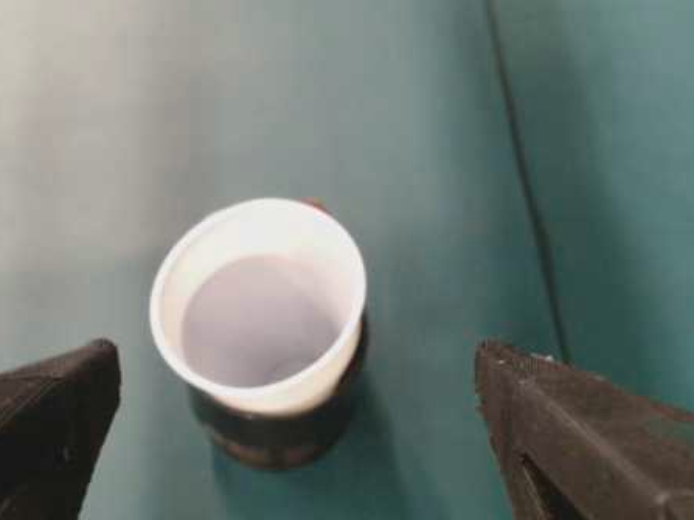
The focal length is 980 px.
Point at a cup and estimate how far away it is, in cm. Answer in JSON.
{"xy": [256, 312], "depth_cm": 39.7}
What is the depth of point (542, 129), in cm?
49.2
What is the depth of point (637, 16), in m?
0.53
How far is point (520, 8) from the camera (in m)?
0.53
